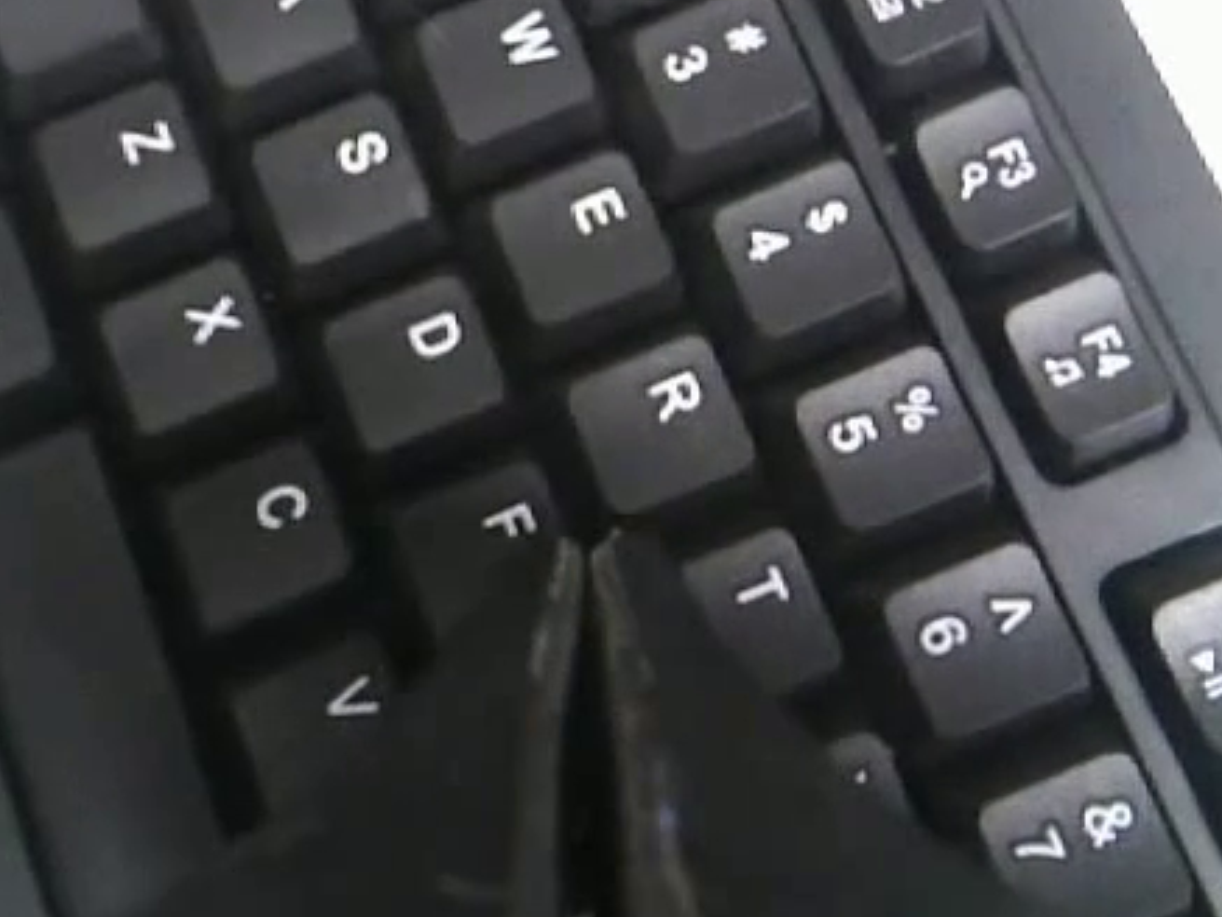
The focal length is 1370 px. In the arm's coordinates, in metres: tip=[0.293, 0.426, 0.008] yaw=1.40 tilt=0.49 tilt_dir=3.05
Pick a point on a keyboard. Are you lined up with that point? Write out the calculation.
Keyboard: at (295, 163)
Where the gripper would land: (586, 705)
Gap right in the picture ≈ -0.029 m
Gap up in the picture ≈ 0.050 m
Picture right, in the arm's axes = (cos(yaw), sin(yaw)) = (cos(1.40), sin(1.40)) = (0.170, 0.985)
Picture up, in the arm's axes = (-sin(yaw), cos(yaw)) = (-0.985, 0.170)
Move = gap right · picture right + gap up · picture up = -0.029 · (0.170, 0.985) + 0.050 · (-0.985, 0.170) = (-0.054, -0.020) m
Goal = tip + move = (0.293, 0.426) + (-0.054, -0.020) = (0.239, 0.406) m
Length of the move = √((-0.054)² + (-0.020)²) = 0.058 m
Lined up (within 0.02 m)? 0.058 ≥ 0.02, so no
